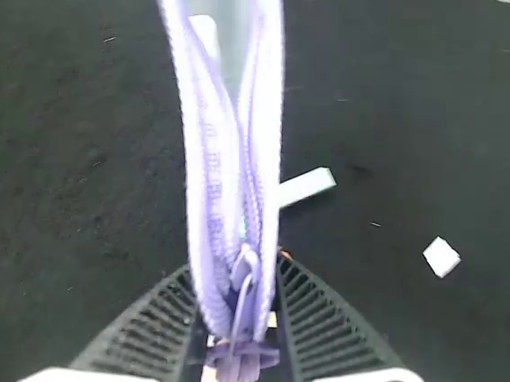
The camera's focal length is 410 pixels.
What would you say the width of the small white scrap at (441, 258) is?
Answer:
1.0 inches.
